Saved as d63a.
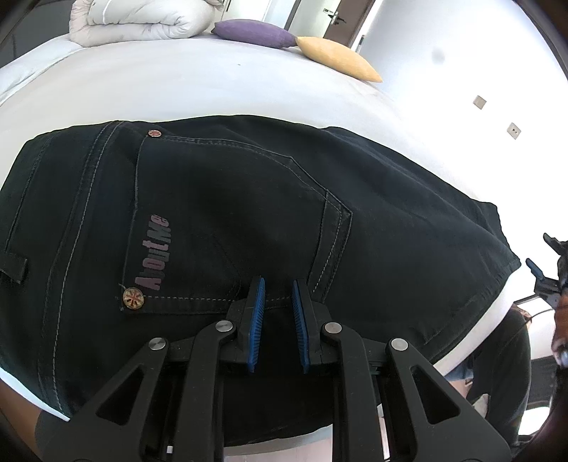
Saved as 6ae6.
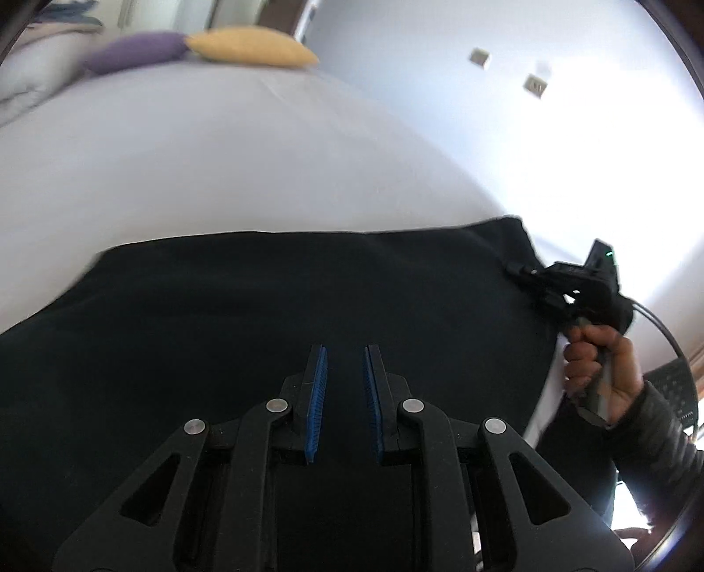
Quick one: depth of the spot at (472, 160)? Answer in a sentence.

I'd estimate 109.7 centimetres.

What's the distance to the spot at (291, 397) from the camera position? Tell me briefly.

Approximately 8.5 centimetres.

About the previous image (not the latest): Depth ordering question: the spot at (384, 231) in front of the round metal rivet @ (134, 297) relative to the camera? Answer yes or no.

no

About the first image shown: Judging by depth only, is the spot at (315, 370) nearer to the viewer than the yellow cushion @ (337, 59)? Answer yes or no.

yes

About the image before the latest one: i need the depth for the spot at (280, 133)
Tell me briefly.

Maybe 19.2 centimetres.

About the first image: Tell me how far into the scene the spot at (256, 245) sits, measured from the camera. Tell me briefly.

About 13.1 centimetres.

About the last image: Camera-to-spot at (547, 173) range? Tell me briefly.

Depth: 89.9 centimetres.

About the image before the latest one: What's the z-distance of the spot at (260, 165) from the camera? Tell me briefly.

Somewhere near 15.9 centimetres.

